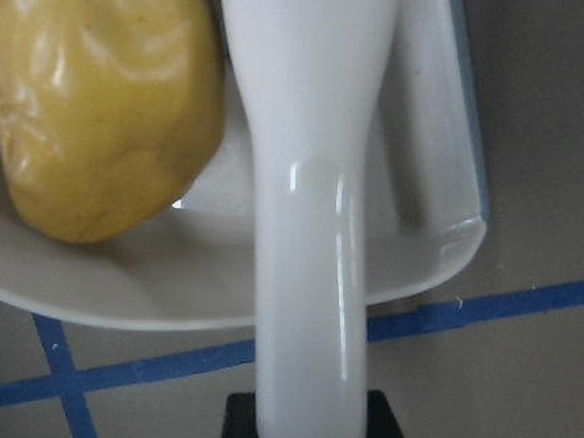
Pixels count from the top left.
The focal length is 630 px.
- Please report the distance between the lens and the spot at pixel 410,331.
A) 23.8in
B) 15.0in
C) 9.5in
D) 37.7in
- C)
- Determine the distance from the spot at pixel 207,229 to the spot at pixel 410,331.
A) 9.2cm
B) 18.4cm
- A)
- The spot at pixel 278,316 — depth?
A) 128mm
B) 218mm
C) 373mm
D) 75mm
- A)
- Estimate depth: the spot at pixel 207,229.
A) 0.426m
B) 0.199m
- B)
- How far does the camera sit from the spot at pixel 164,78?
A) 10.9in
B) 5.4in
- B)
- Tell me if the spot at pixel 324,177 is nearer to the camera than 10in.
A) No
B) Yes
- B)
